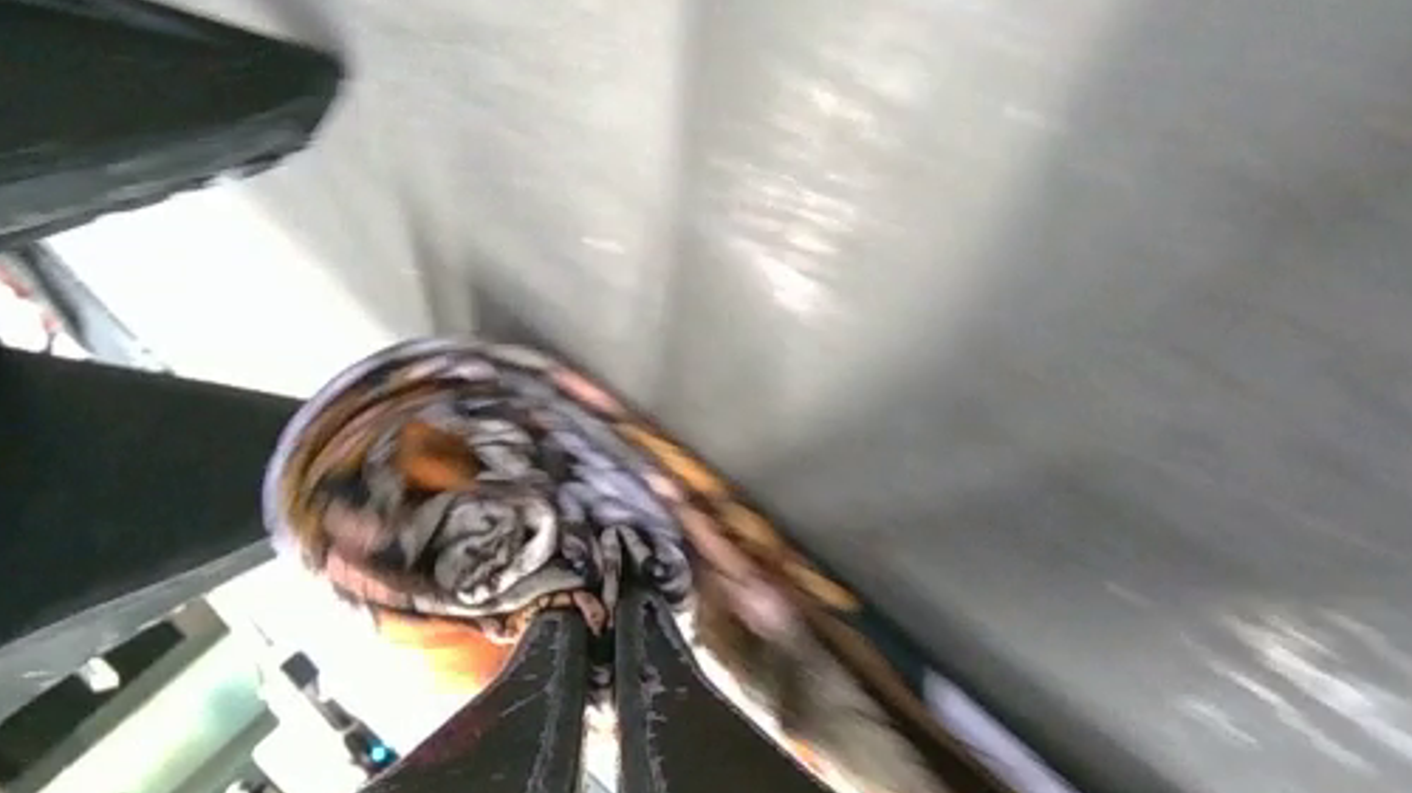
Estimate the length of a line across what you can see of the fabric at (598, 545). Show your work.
Physical size ≈ 7.5 cm
Edges: (286, 430), (879, 650)
Size in the image = √((879 - 286)² + (650 - 430)²) = 632 px
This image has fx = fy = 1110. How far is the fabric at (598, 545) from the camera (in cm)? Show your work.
Distance = focal length × physical size / size in the image = 1110 × 7.5 / 632 = 13.2 cm
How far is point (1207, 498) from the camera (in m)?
0.075
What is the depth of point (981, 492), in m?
0.093
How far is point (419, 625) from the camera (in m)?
0.133
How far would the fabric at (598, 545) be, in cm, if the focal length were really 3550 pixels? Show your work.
Distance = focal length × physical size / size in the image = 3550 × 7.5 / 632 = 42.1 cm
